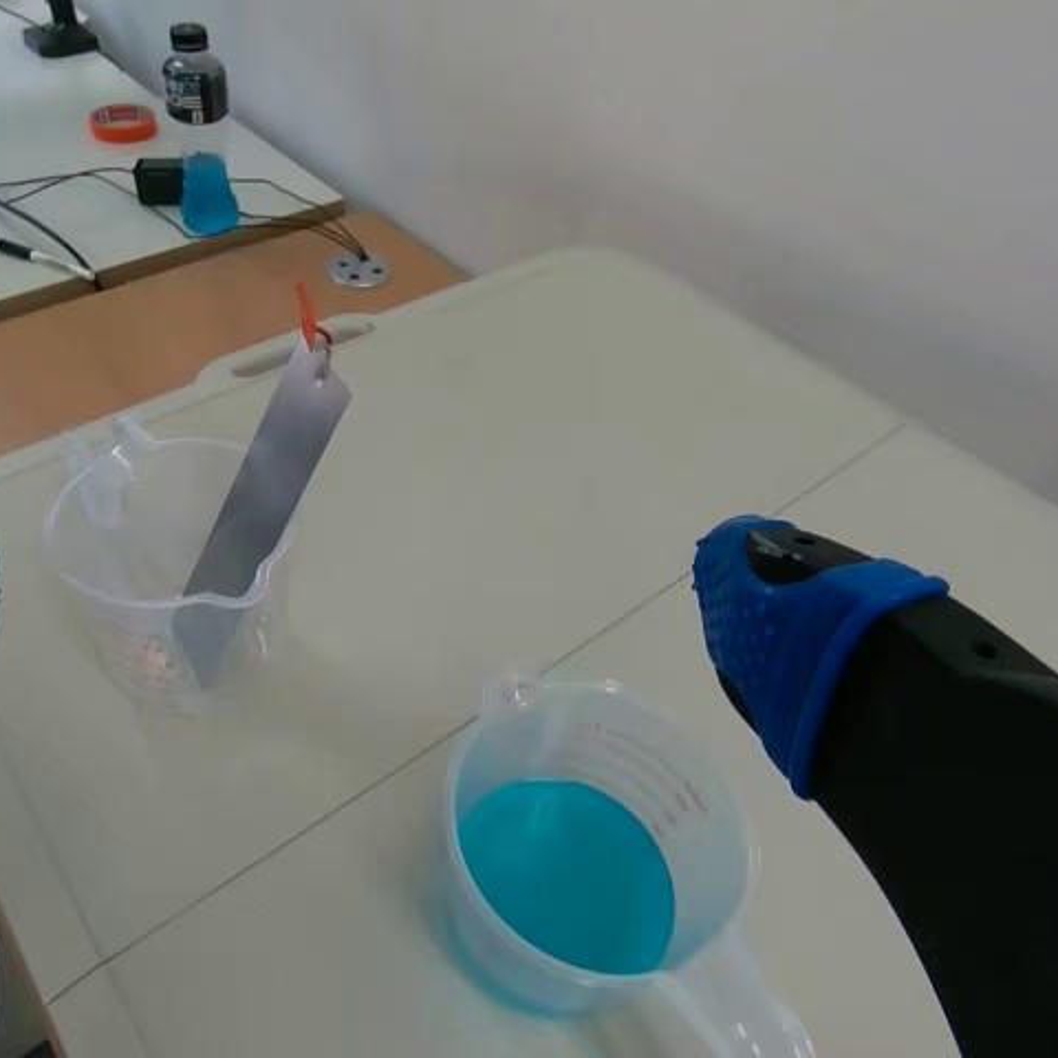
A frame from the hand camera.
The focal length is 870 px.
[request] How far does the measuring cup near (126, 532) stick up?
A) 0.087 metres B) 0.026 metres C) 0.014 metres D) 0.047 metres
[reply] A
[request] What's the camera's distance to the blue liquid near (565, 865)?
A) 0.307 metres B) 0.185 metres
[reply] A
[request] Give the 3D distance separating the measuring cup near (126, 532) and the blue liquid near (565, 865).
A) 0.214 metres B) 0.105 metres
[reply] A
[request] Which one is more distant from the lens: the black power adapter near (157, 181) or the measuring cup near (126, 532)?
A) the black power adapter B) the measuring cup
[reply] A
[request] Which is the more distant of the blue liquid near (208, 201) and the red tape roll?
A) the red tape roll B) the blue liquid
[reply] A
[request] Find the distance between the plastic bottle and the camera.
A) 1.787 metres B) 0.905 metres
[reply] B
